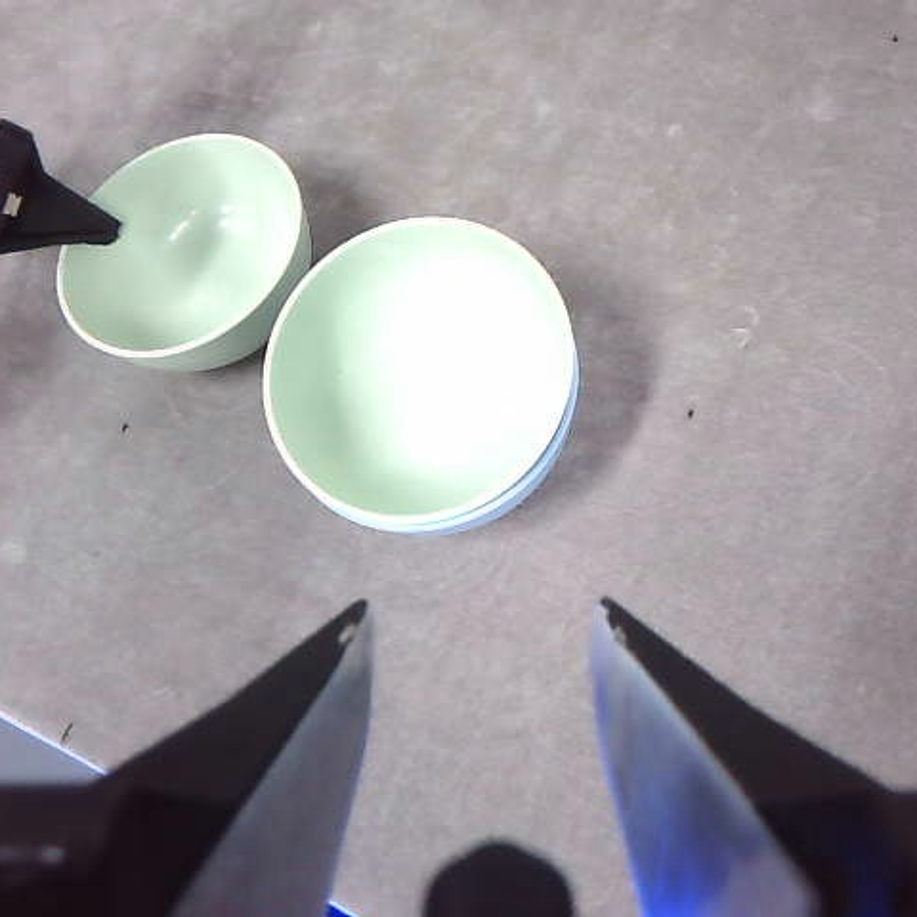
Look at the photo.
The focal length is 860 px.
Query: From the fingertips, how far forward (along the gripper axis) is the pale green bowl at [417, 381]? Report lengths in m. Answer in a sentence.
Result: The fingertips would draw level with the pale green bowl at [417, 381] after a forward move of 0.300 metres.
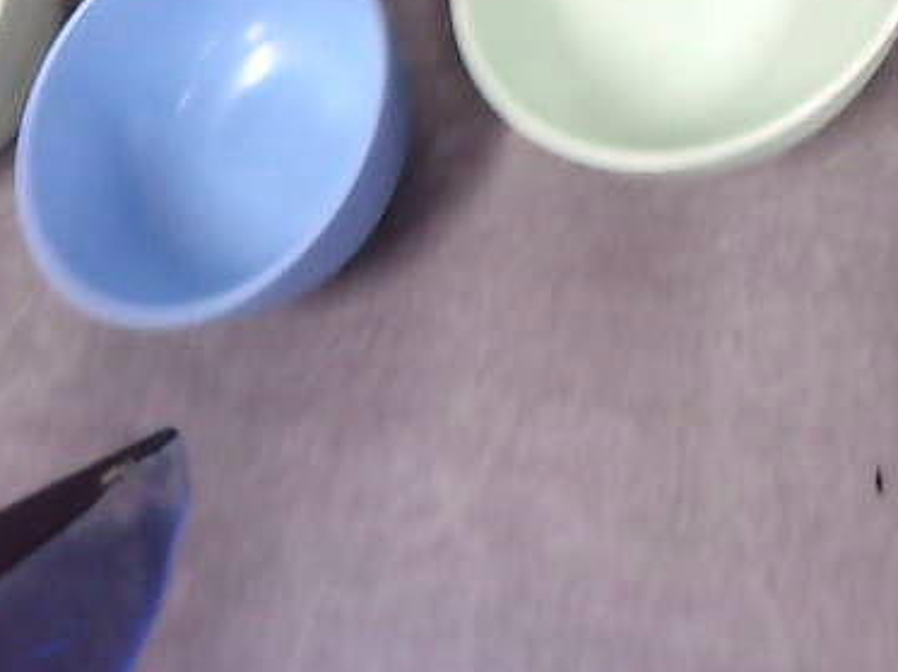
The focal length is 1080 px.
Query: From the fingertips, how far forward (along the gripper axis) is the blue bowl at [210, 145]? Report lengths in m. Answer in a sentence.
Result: The fingertips would draw level with the blue bowl at [210, 145] after a forward move of 0.274 metres.
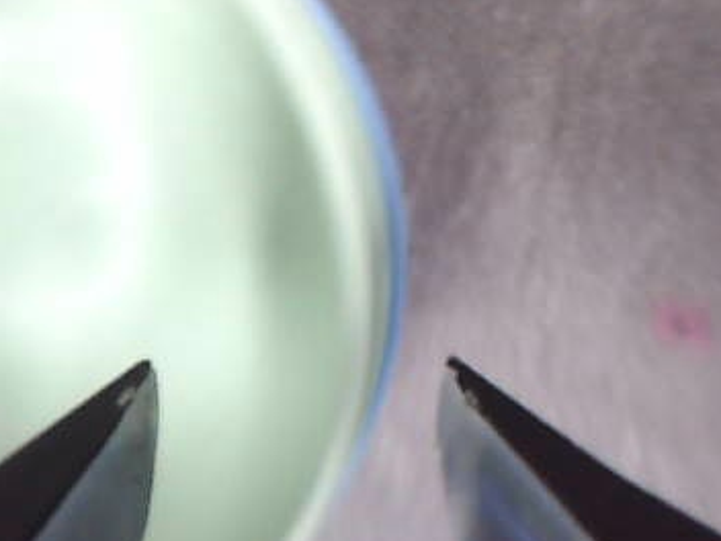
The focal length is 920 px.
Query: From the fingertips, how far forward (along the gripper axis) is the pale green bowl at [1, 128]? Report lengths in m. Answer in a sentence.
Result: The fingertips would draw level with the pale green bowl at [1, 128] after a forward move of 0.077 metres.
